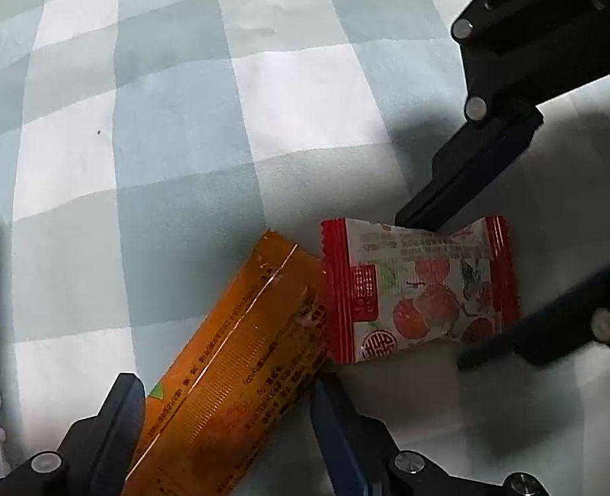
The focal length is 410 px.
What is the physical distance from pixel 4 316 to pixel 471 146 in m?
0.191

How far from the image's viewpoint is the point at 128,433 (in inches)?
3.50

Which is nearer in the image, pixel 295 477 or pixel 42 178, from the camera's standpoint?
pixel 295 477

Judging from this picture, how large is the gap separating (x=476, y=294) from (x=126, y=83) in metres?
0.179

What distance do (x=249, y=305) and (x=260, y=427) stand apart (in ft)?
0.133

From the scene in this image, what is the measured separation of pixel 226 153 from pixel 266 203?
0.028 m

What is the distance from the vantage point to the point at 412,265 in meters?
0.123

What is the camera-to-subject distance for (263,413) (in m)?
0.123

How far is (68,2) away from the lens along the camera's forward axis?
0.206 m

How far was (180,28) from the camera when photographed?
0.183 meters

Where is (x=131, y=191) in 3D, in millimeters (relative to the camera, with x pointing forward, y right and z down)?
(159, -72, -25)

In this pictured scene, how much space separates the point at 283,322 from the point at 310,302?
0.011 metres

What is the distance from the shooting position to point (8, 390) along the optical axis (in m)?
0.129

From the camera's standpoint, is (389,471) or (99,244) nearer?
(389,471)

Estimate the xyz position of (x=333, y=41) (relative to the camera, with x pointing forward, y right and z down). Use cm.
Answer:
(17.4, 1.7, -9.7)

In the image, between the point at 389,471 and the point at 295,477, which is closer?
the point at 389,471

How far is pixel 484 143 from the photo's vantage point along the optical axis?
0.345ft

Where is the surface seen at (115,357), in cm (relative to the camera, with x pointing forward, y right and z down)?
(13.9, -7.2, 4.2)

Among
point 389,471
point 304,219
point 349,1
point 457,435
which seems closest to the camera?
point 389,471

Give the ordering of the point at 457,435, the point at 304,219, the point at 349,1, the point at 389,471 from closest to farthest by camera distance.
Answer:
1. the point at 389,471
2. the point at 457,435
3. the point at 304,219
4. the point at 349,1

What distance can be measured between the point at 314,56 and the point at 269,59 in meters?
0.020

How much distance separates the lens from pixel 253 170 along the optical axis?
0.154 meters

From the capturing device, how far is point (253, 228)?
0.148 metres
